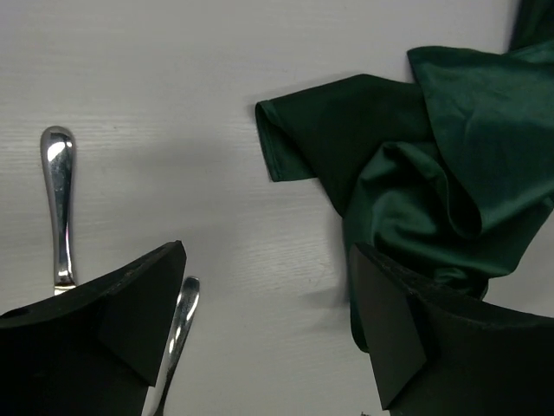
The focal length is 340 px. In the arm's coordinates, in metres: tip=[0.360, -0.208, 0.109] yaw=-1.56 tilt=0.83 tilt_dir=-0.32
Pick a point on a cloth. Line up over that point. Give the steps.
Cloth: pixel (434, 168)
Spot straight below the gripper: (225, 219)
Error right in the picture ≈ 0.161 m
Error up in the picture ≈ 0.036 m
Picture right, in the arm's axes = (cos(yaw), sin(yaw)) = (cos(-1.56), sin(-1.56)) = (0.011, -1.000)
Picture up, in the arm's axes = (-sin(yaw), cos(yaw)) = (1.000, 0.011)
Move = error right × picture right + error up × picture up = 0.161 × (0.011, -1.000) + 0.036 × (1.000, 0.011) = (0.038, -0.161) m
New position = tip + move = (0.360, -0.208) + (0.038, -0.161) = (0.398, -0.369) m
Length of the move = √(0.038² + (-0.161)²) = 0.165 m
Lined up before moving (within 0.02 m)? 0.165 ≥ 0.02, so no
